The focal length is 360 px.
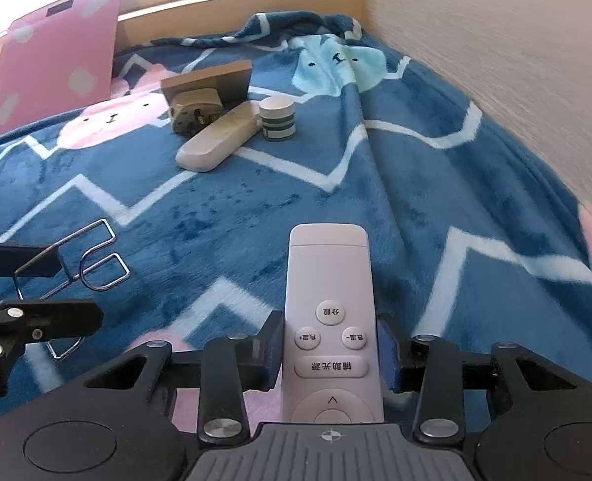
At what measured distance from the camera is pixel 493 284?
0.184 meters

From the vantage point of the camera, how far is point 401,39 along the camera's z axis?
40.8cm

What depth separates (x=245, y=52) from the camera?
1.566 ft

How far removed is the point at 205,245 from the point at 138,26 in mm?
477

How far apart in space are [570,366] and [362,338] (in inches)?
4.59

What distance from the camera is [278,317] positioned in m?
0.132

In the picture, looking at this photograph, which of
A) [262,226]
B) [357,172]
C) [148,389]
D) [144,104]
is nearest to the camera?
[148,389]

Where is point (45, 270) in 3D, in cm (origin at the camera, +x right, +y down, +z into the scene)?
(-15.4, 1.9, 18.7)

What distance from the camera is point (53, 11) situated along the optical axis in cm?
45.1

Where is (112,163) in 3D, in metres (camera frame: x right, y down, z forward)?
(-0.175, -0.071, 0.315)

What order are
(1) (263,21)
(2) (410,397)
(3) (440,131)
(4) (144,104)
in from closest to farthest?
(2) (410,397), (3) (440,131), (4) (144,104), (1) (263,21)

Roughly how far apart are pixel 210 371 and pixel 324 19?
1.790 feet

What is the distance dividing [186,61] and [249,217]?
1.225ft

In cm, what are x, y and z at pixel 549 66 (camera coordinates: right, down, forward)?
(17.1, -12.0, 18.8)

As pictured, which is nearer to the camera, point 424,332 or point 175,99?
point 424,332

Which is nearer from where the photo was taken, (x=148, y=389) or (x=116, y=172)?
(x=148, y=389)

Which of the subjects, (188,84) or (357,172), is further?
(188,84)

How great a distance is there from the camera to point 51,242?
242 mm

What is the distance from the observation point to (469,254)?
7.93 inches

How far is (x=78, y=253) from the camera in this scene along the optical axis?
0.756 ft

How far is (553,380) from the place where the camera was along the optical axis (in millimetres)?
64

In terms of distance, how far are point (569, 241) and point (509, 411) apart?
185 mm

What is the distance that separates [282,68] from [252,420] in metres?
0.424
